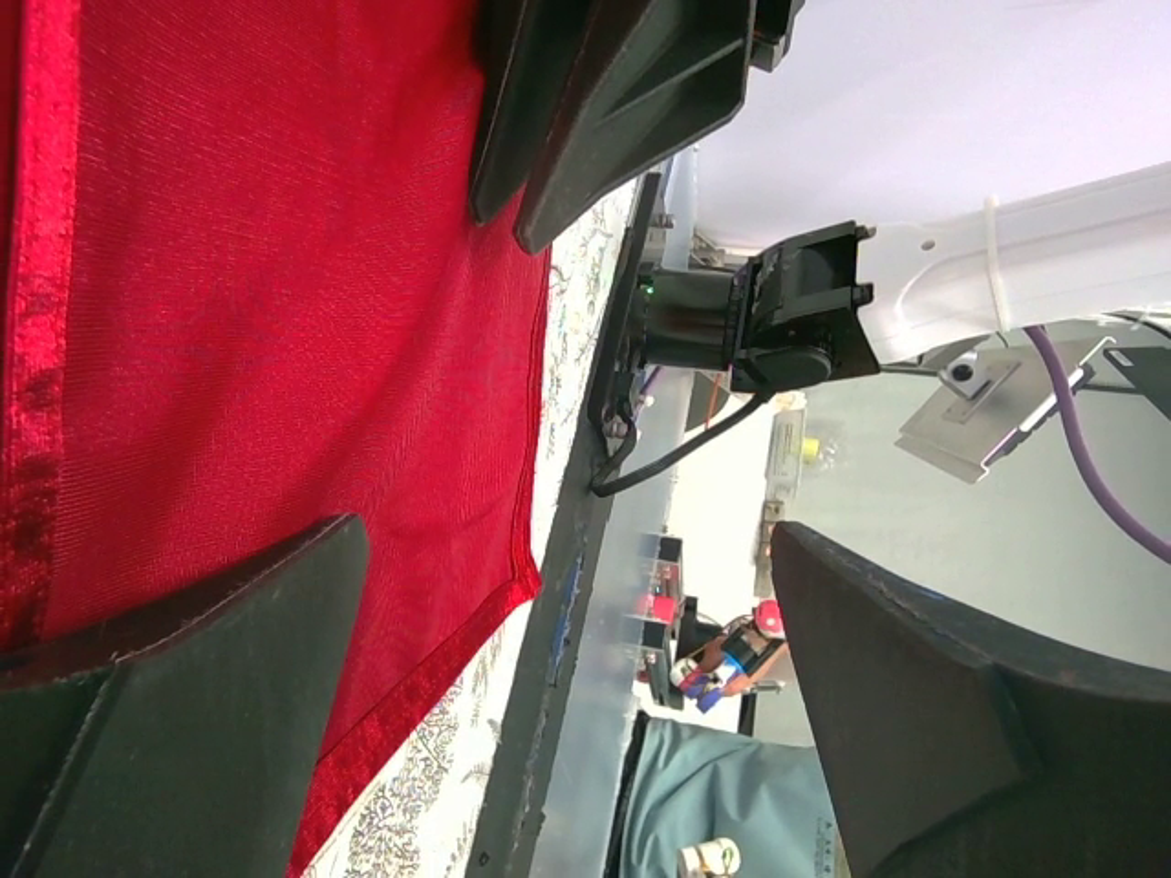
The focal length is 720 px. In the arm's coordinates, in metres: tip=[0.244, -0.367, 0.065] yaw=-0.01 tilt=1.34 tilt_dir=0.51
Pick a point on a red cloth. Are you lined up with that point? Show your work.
Red cloth: at (269, 330)
Going straight down, the gripper lands at: (351, 503)
Offset right in the image ≈ -0.020 m
Offset up in the image ≈ 0.044 m
Image right, in the arm's axes = (cos(yaw), sin(yaw)) = (cos(-0.01), sin(-0.01)) = (1.000, -0.010)
Image up, in the arm's axes = (-sin(yaw), cos(yaw)) = (0.010, 1.000)
Move = offset right × image right + offset up × image up = -0.020 × (1.000, -0.010) + 0.044 × (0.010, 1.000) = (-0.020, 0.044) m
New position = tip + move = (0.244, -0.367) + (-0.020, 0.044) = (0.224, -0.323) m
Distance to move = √((-0.020)² + 0.044²) = 0.048 m
Lined up (within 0.02 m)? 0.048 ≥ 0.02, so no
